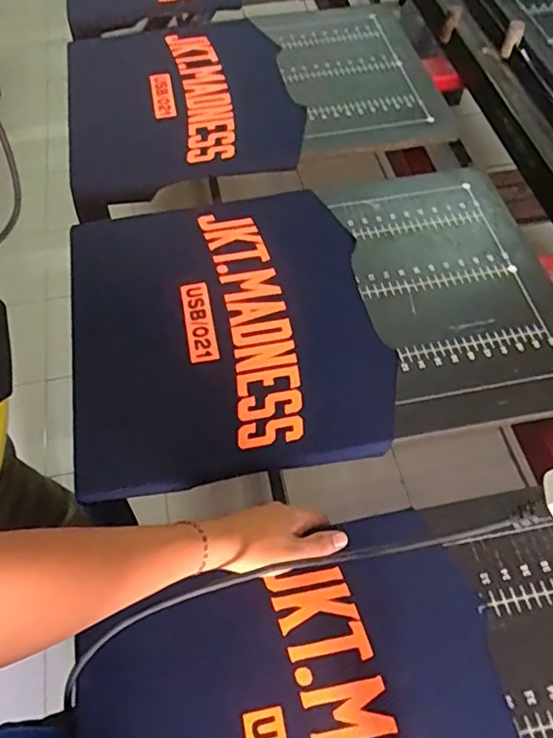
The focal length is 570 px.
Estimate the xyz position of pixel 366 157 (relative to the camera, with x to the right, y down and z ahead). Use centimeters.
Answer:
(14.1, -33.1, 89.9)

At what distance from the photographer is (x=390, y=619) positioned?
0.52 metres

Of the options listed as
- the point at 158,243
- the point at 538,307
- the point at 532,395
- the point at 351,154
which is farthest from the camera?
the point at 351,154

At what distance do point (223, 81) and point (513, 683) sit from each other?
960 mm

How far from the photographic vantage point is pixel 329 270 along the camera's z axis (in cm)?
74.8

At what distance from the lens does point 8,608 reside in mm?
337

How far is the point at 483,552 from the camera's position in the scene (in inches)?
21.54

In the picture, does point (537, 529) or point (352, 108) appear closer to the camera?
point (537, 529)

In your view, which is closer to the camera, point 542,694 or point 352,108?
point 542,694

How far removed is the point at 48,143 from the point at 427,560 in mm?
2308

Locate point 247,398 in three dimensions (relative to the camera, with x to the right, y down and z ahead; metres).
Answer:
(-0.033, 0.033, 0.647)

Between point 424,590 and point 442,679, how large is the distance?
2.88 inches

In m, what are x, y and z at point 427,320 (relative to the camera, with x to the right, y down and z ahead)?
(0.184, -0.059, 0.700)

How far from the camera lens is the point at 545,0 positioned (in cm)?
114.0

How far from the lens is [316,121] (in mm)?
923

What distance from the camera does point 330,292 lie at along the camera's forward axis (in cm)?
73.0

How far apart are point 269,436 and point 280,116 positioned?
1.859ft

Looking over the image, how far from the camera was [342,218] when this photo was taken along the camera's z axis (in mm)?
797

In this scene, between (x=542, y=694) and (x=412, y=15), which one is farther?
(x=412, y=15)

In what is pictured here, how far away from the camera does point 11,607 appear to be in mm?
339

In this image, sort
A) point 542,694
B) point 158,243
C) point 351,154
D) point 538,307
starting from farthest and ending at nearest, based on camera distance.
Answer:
point 351,154
point 158,243
point 538,307
point 542,694

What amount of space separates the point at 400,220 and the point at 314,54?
43.6cm

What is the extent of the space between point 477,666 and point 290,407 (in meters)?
0.30
